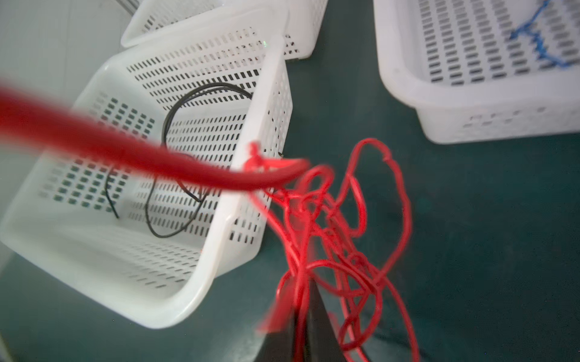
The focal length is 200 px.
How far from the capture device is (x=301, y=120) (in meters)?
0.265

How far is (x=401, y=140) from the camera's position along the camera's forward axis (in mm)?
201

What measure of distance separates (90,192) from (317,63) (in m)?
0.383

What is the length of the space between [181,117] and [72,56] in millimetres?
411

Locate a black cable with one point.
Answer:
[166,125]

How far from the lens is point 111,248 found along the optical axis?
0.222m

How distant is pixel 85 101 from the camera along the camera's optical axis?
0.320 m

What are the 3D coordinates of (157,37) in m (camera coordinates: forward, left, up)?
(0.285, 0.182, 0.187)

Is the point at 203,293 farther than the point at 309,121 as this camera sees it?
No

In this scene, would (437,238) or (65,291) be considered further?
(65,291)

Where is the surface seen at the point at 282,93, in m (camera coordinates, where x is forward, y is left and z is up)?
(0.221, 0.007, 0.090)

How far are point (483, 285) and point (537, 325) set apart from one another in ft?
0.099

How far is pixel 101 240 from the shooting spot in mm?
245

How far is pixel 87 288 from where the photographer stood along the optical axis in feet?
0.500

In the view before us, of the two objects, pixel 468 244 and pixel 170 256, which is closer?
pixel 468 244

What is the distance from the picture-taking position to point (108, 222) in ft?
1.092

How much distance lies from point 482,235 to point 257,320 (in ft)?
0.673

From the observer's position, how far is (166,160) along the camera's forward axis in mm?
64
